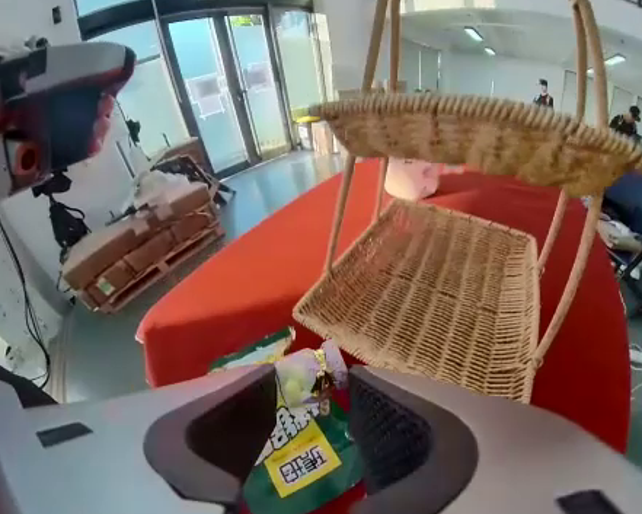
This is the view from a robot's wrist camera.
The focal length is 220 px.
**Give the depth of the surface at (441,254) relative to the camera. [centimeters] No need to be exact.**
Roughly 29 centimeters.

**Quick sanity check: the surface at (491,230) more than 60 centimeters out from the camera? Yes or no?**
No.

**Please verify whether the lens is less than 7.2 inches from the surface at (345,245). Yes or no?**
No.

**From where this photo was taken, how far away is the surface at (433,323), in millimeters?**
Roughly 220 millimeters.

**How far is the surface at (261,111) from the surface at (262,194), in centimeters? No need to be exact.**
Roughly 164 centimeters.

